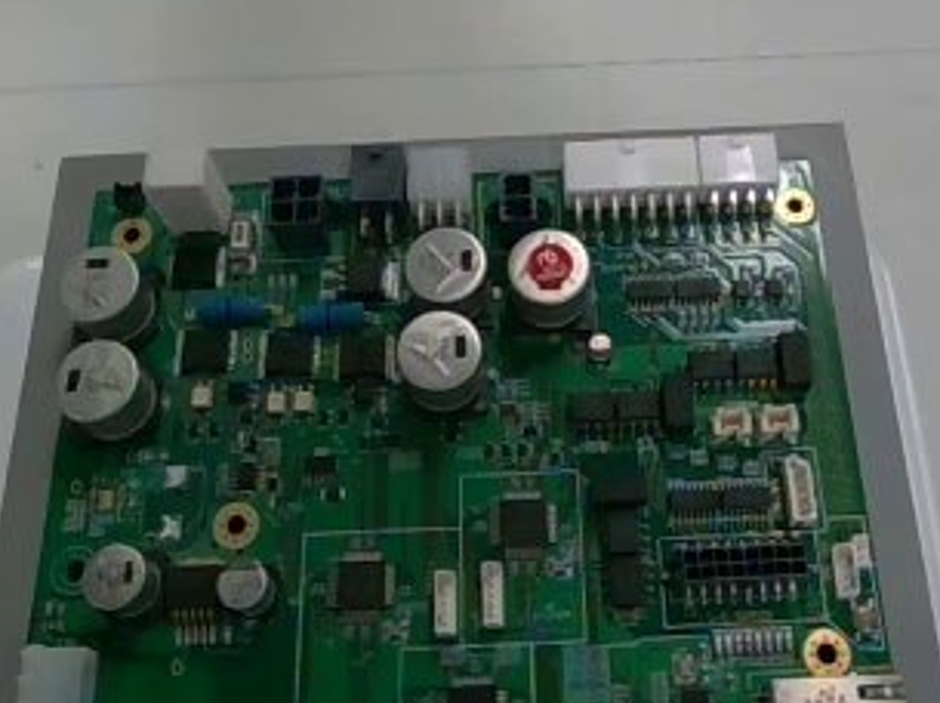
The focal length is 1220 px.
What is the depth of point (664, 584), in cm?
24.7
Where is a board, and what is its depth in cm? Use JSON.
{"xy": [559, 590], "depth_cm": 24.8}
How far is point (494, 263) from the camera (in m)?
0.280
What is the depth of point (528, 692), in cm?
23.9
